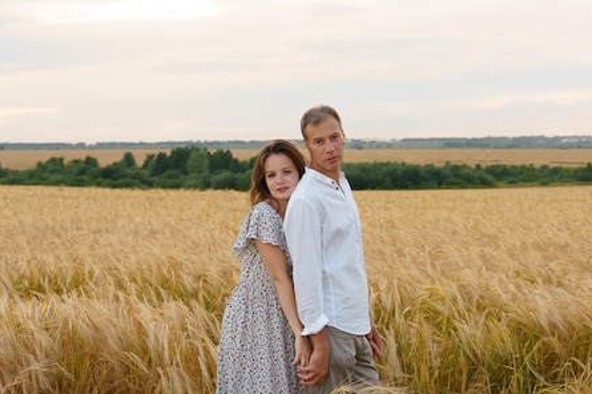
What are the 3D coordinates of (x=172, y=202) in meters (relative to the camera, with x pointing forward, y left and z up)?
(20.82, 3.48, -0.17)

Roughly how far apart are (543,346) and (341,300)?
1.90 metres

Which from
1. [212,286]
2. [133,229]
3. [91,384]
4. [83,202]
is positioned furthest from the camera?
[83,202]

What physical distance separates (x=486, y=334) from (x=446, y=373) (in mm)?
428

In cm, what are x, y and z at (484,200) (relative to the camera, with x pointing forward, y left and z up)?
(2597, -657, -11)

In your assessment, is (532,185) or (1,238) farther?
(532,185)

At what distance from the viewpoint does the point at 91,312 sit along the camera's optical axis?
434 centimetres

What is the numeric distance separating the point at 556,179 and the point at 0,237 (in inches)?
2085

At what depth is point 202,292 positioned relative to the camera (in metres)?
5.68

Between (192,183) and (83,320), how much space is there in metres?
43.5

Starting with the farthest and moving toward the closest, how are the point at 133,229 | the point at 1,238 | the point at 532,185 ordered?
the point at 532,185, the point at 133,229, the point at 1,238

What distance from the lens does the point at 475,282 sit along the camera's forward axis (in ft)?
17.9

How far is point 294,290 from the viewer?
10.6 feet

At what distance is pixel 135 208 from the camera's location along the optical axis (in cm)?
1771

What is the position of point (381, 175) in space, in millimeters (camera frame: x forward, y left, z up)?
(50285, -5756, 1489)

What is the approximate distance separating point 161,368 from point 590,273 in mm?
4585

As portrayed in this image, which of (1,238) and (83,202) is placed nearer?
(1,238)

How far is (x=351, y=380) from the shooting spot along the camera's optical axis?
3.39m

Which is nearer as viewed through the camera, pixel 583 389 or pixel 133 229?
pixel 583 389

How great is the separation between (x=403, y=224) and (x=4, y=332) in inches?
366

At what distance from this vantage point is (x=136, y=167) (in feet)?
178

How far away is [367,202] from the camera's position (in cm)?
2237

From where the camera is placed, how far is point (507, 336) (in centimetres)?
437
